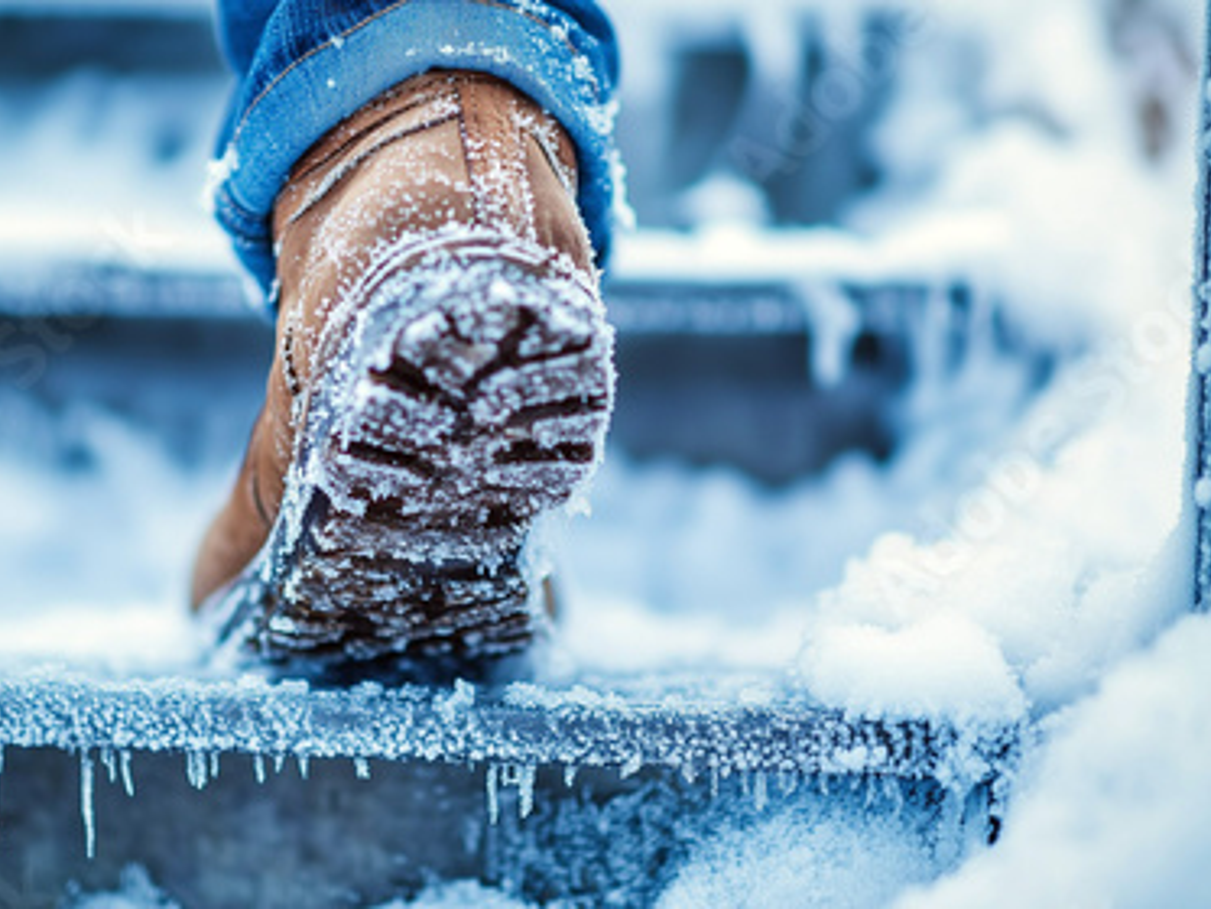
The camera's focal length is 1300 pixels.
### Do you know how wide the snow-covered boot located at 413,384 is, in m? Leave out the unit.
0.118

